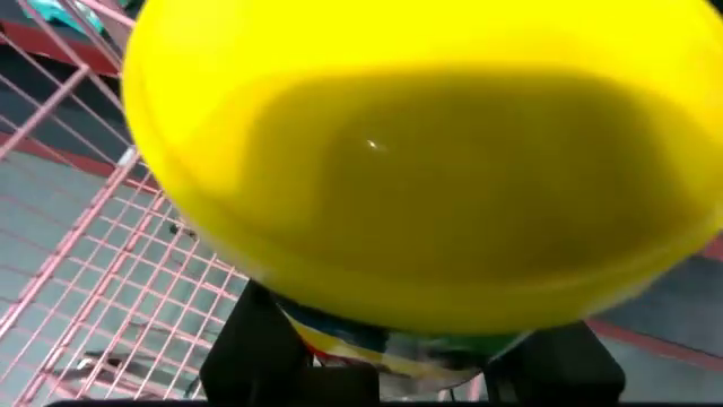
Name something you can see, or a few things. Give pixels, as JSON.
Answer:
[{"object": "yellow lid", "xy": [418, 170]}]

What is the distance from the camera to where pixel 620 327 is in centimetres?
88.0

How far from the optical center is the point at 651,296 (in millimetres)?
908

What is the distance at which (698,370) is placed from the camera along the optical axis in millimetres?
912

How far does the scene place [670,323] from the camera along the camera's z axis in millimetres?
887

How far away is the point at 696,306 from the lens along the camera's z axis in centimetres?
91.0

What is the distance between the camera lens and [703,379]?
2.986 ft

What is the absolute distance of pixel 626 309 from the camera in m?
0.893
